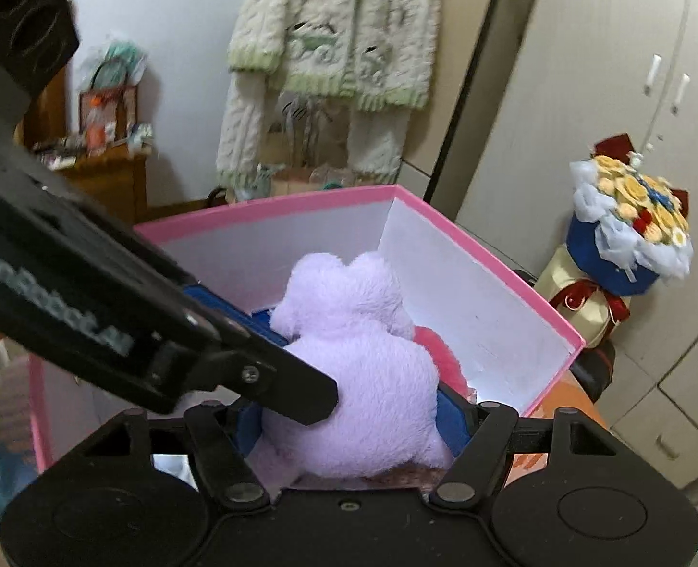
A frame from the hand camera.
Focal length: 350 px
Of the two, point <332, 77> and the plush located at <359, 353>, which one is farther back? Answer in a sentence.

Comparing the plush located at <359, 353> and point <332, 77>, the more distant object is point <332, 77>.

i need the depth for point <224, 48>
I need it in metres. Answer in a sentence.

The depth at point <224, 48> is 1.137 m.

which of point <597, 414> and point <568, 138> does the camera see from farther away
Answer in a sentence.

Of point <597, 414> and point <568, 138>, the one with the larger depth is point <568, 138>.

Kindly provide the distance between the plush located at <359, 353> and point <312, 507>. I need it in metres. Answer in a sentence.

The straight-line distance between the plush located at <359, 353> and point <312, 507> is 0.072 m.

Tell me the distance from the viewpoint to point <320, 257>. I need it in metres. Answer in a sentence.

The camera's distance to point <320, 257> comes out to 0.153 m.

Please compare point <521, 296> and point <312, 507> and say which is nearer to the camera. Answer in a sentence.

When point <521, 296> and point <312, 507> are compared by distance to the camera, the closer is point <312, 507>.

